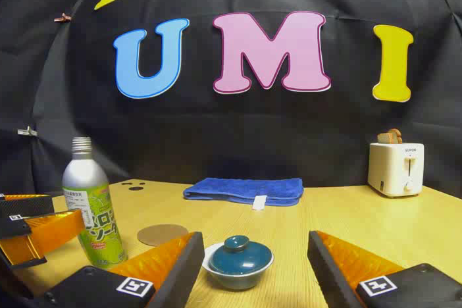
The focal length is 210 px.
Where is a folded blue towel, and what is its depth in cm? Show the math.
Pixel: (245, 190)
Edge pixels: (183, 192), (303, 192)
Size in the image = 303 - 183 = 120 px
True size ≈ 35.6 cm
Depth = focal length * true size / size in the image = 210 * 35.6 / 120 = 62.3 cm
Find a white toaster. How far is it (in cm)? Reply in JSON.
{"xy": [395, 168], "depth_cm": 47.2}
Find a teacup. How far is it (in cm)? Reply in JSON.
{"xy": [237, 262], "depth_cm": 18.2}
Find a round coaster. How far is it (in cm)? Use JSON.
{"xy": [161, 234], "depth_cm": 32.7}
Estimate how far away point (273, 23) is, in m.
0.59
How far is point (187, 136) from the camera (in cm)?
72.1
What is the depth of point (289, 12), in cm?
57.3
